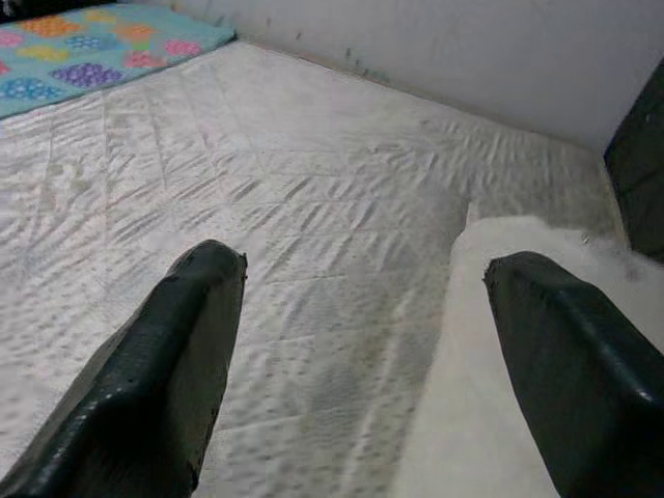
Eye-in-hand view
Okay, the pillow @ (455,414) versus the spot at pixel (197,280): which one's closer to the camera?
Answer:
spot at pixel (197,280)
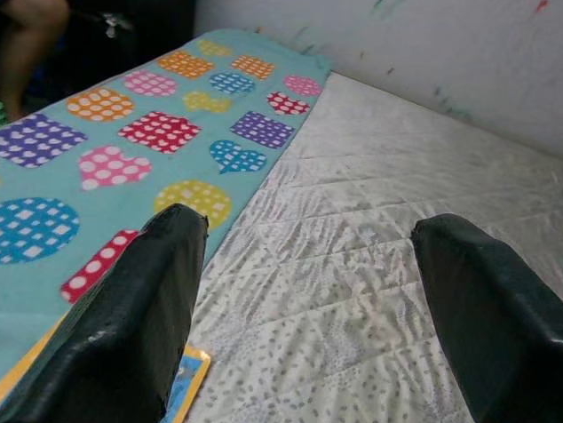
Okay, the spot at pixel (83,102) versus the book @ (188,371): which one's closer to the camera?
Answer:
book @ (188,371)
